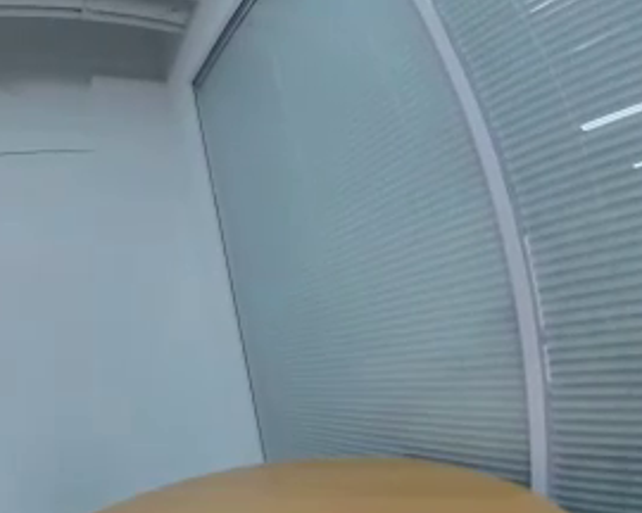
Operator: Find the depth of the table at (436, 511). Use mm. Format: JSON
Robot: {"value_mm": 499}
Operator: Let me know the depth of the point at (58, 459). Use mm. Format: JSON
Robot: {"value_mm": 1010}
Operator: I want to know how far the point at (108, 288) is from the camera. Use mm. Format: JSON
Robot: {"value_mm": 1406}
